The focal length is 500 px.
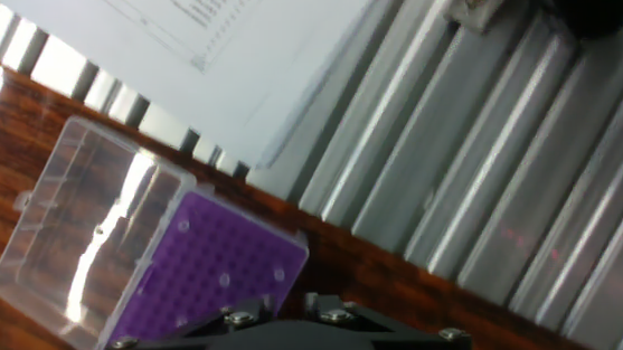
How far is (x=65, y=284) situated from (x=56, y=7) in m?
0.185

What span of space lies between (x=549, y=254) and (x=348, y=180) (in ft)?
0.467

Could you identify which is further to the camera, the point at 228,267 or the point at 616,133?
the point at 616,133

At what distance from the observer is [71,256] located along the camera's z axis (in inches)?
13.36

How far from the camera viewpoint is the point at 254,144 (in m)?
0.335

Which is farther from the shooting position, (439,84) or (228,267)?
(439,84)

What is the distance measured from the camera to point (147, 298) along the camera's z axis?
0.298 m

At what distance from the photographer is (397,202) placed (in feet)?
1.120

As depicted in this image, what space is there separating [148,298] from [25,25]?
19.8cm

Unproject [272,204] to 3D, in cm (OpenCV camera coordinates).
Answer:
(-2.6, 2.0, 33.8)

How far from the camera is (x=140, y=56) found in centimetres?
33.0

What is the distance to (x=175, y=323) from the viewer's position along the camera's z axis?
30.0 centimetres

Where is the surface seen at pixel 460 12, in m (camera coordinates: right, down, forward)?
(0.095, -0.104, 0.326)

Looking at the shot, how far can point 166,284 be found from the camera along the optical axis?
11.72 inches

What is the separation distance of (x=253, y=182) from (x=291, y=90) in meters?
0.067

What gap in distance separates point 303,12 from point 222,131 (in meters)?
0.094

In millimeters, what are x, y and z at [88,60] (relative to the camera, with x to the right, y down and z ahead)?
(-147, -76, 331)

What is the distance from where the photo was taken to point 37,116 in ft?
1.094

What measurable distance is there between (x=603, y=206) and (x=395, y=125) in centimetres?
14.7

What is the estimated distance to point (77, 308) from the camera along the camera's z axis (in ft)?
1.126

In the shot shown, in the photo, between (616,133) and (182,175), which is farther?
(616,133)
